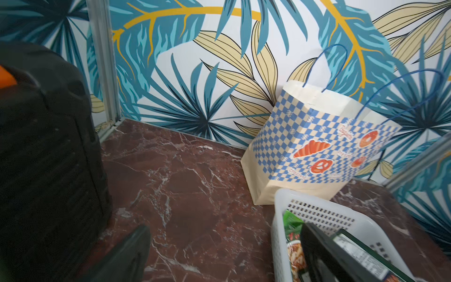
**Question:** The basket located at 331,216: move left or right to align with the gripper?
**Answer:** left

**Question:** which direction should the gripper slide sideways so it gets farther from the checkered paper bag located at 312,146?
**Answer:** left

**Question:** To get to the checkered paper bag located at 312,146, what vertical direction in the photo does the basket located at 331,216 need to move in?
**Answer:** up

